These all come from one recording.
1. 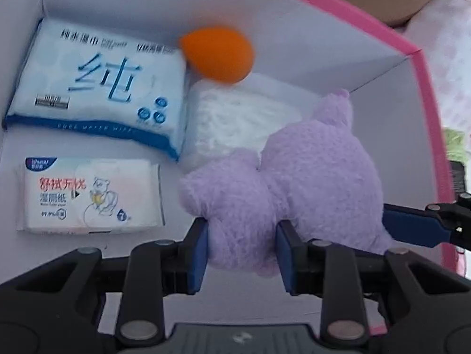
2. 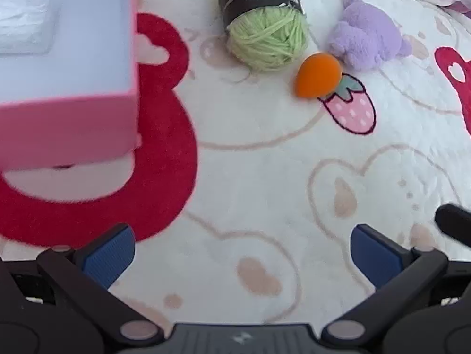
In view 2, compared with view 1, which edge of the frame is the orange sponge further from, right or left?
Left
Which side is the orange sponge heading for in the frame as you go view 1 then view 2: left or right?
Right
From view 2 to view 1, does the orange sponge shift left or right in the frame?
Left
